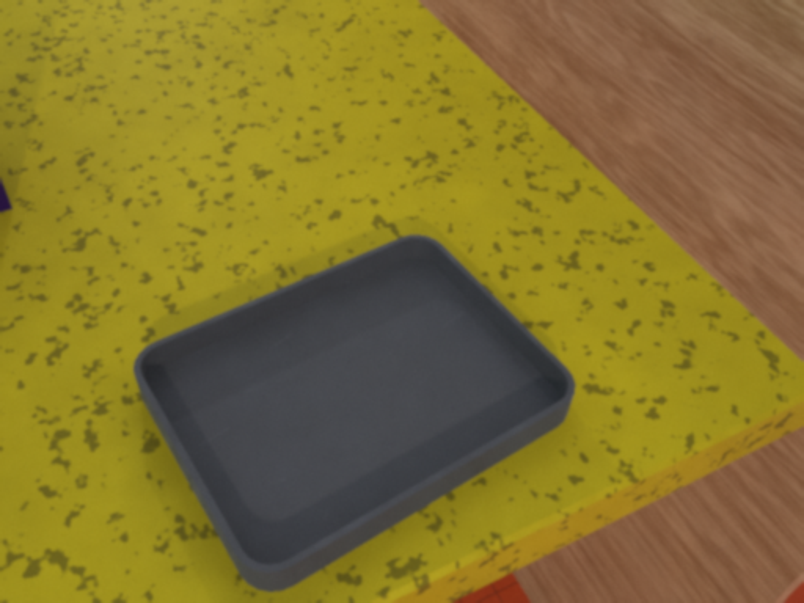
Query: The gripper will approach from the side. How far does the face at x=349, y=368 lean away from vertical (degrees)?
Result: 90 deg
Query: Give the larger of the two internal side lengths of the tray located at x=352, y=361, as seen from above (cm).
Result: 12.6 centimeters
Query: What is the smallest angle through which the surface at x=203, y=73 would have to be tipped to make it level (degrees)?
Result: 0 deg
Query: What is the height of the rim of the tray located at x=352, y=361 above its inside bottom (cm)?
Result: 1.1 centimeters
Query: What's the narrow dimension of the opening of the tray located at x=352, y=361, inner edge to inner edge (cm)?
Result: 9.6 centimeters
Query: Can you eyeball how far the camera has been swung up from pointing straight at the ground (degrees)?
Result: 43 deg
